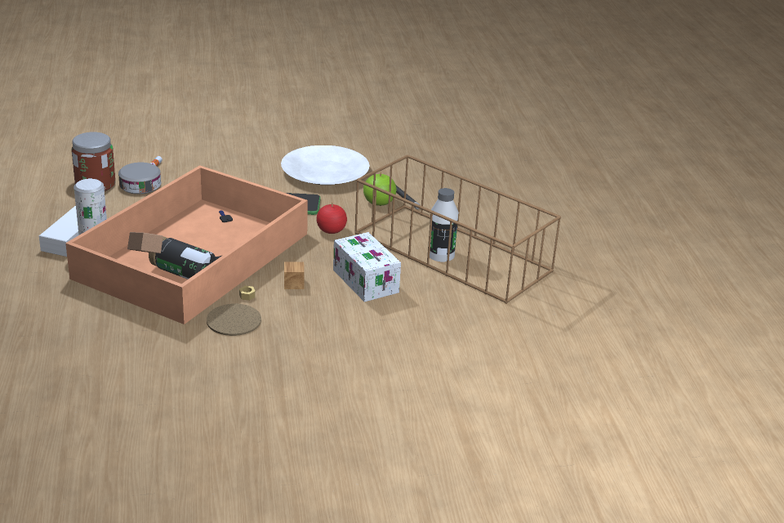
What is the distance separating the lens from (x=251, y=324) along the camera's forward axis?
1.98m

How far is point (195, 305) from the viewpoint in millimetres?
1990

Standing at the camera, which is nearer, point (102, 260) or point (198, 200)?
point (102, 260)

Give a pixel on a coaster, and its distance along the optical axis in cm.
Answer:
(233, 319), 198.9 cm

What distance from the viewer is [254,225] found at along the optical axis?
7.476 ft

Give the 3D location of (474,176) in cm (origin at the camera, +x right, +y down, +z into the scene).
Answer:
(17.8, -18.4, 251.5)

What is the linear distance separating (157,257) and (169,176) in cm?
40.7

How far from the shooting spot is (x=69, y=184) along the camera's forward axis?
7.856 feet

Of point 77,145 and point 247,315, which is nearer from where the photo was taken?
point 247,315

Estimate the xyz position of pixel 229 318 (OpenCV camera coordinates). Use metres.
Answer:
(-0.281, 0.098, 1.992)

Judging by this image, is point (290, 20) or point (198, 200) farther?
point (290, 20)

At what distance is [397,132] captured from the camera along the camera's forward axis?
269.3 centimetres

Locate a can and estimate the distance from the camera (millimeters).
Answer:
(89, 203), 2103 millimeters

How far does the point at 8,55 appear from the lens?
2.99 m

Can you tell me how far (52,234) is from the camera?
2149 mm

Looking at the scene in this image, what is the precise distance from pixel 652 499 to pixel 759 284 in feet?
2.24

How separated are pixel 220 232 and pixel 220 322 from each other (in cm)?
31.4

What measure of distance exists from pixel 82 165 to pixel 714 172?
4.504 feet

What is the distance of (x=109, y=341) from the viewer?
1.92m
